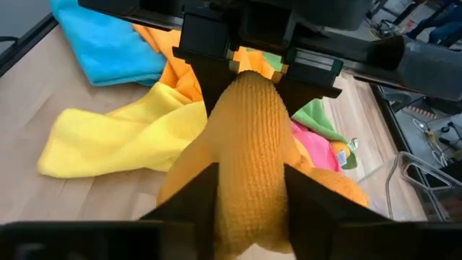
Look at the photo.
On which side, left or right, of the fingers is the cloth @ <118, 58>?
left
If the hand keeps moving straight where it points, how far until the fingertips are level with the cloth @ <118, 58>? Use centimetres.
25.9
